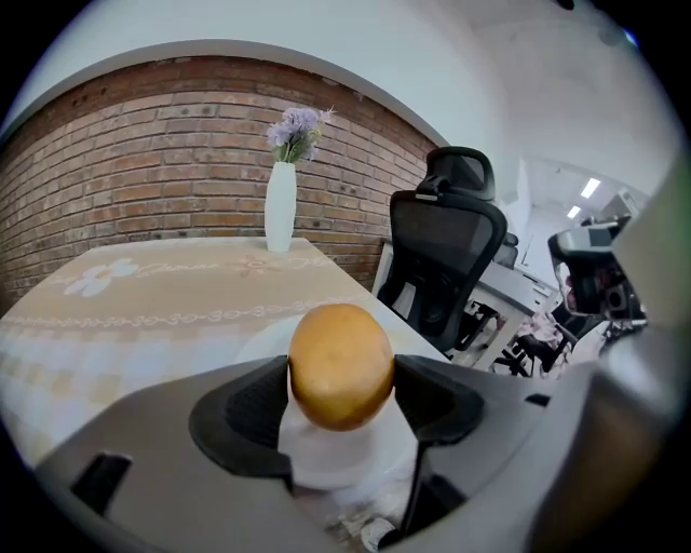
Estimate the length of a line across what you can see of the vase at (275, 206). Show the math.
True size ≈ 7.1 cm
Opposite edges: (264, 206), (295, 208)
Apparent size = sqrt((295 - 264)^2 + (208 - 206)^2) = 31 px
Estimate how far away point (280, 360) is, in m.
0.077
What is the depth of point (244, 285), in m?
0.232
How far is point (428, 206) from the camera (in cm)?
53.4
